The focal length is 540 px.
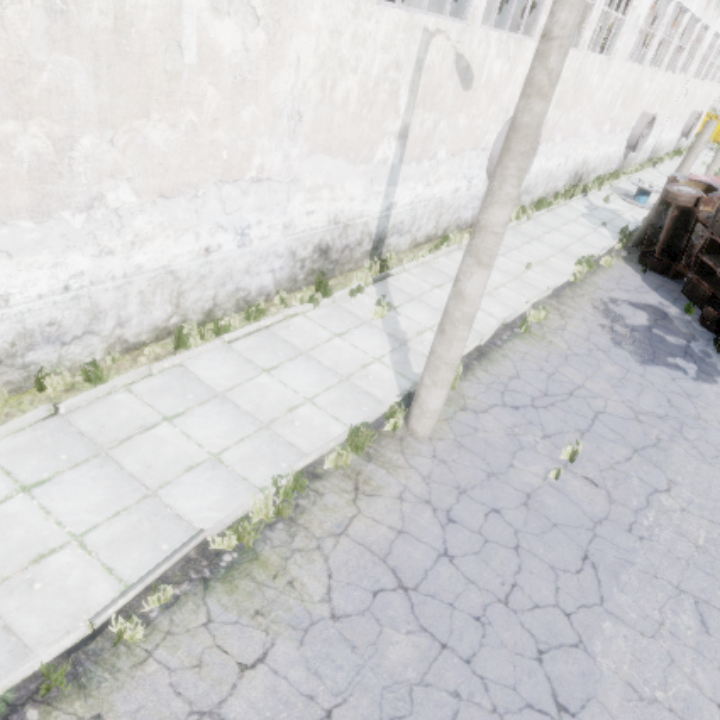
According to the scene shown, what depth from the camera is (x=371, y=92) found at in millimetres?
11124

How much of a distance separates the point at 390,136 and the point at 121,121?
635cm

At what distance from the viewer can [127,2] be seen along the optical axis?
22.8 ft

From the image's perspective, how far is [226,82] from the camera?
27.8ft

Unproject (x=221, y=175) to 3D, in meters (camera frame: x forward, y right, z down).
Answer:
(9.17, -2.18, -2.91)

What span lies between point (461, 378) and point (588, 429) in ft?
8.73

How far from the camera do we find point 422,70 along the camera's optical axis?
12.1 metres

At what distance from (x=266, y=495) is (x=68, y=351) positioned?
3.99 meters

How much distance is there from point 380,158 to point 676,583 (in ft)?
33.1

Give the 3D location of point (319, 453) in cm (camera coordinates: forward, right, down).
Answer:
(809, -58, 142)

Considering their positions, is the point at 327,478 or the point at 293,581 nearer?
the point at 293,581

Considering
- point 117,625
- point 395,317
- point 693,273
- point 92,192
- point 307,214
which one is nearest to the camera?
point 117,625

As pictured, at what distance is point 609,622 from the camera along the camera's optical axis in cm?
666

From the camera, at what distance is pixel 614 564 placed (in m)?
7.48

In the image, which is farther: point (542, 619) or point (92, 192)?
point (92, 192)

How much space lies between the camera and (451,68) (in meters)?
12.9

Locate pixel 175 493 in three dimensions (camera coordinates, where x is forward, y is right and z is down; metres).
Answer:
(7.13, -2.38, 1.77)

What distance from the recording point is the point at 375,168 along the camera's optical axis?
12.4m

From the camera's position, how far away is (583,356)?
41.3 ft

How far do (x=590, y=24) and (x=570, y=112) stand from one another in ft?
9.63

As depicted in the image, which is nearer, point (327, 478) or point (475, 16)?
point (327, 478)

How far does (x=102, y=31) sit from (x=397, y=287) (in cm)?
798

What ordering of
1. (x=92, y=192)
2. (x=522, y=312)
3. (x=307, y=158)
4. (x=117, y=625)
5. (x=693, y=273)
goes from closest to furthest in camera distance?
(x=117, y=625)
(x=92, y=192)
(x=307, y=158)
(x=522, y=312)
(x=693, y=273)
